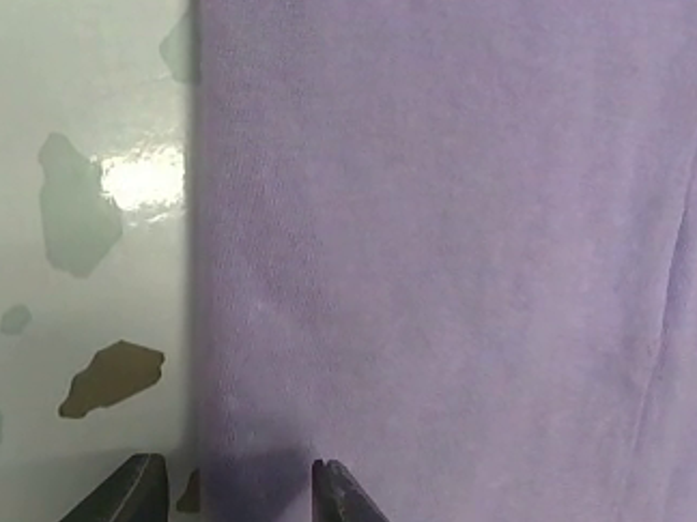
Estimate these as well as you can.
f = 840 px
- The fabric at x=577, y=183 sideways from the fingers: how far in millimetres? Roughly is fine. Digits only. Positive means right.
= +67
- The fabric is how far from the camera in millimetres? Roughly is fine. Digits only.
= 166
